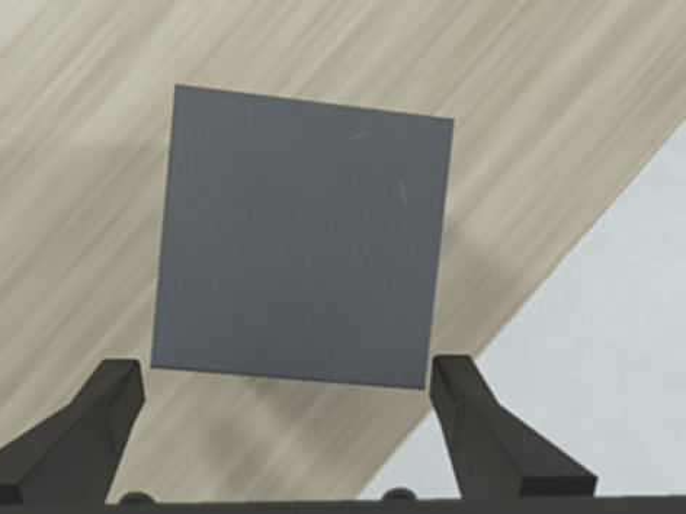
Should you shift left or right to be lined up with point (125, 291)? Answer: Left
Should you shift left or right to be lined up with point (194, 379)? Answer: Left
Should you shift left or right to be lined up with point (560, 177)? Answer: Right
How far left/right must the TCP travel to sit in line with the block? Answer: Right: 0.004 m
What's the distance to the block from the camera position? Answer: 0.095 m
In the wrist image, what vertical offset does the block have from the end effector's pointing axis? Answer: Up: 0.039 m
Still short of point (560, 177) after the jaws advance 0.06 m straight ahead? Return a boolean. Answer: False
